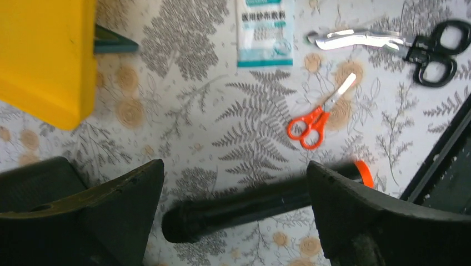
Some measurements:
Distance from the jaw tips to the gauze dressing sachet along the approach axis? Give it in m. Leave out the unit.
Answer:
0.168
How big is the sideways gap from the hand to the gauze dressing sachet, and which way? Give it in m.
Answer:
right: 0.032
